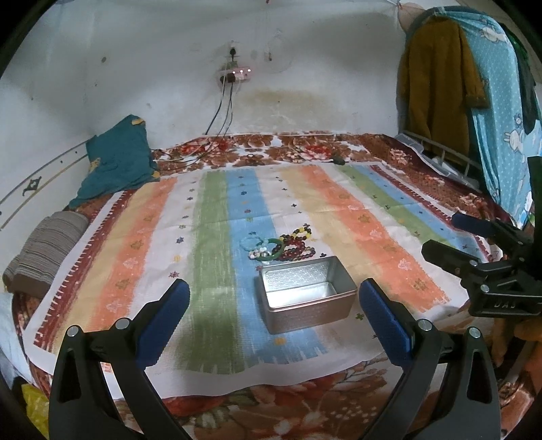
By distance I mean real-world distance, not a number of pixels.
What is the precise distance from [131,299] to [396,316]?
0.436 m

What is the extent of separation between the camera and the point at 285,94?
3.378 ft

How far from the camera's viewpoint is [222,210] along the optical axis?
60.8cm

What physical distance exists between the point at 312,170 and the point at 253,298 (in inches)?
26.55

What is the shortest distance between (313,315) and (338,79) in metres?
1.300

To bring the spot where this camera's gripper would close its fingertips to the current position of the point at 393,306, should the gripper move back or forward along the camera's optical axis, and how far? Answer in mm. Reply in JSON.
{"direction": "back", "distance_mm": 52}

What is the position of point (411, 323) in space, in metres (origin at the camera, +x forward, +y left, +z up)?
(0.065, -0.056, -0.041)

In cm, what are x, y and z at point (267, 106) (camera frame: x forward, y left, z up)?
(105.5, 4.4, 66.8)

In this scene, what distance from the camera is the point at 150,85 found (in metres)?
0.827

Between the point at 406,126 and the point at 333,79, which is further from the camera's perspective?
the point at 406,126

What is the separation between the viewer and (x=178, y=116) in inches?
38.42

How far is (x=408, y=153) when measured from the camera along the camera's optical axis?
108.5cm

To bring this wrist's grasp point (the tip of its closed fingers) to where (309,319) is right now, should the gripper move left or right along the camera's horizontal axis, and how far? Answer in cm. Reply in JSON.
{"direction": "right", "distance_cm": 5.3}

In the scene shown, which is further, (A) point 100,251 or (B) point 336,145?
(B) point 336,145

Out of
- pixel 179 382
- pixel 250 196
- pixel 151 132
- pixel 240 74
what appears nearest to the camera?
pixel 179 382

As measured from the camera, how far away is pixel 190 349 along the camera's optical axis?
0.261m

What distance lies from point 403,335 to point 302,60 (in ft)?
4.302

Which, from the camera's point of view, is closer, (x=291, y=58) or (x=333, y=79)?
(x=291, y=58)

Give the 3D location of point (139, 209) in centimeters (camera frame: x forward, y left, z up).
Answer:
(60.9, 46.7, 4.9)

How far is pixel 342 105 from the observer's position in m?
1.116

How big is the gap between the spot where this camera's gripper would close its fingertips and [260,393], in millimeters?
193

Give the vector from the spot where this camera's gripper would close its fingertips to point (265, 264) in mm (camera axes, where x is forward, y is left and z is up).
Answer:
(308, 19, -52)

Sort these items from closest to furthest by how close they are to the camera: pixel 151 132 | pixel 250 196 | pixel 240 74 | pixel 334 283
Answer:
pixel 334 283, pixel 250 196, pixel 240 74, pixel 151 132

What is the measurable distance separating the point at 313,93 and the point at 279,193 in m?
0.791

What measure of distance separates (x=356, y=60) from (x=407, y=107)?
0.493 m

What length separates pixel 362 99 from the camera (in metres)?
1.104

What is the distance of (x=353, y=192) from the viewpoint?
729mm
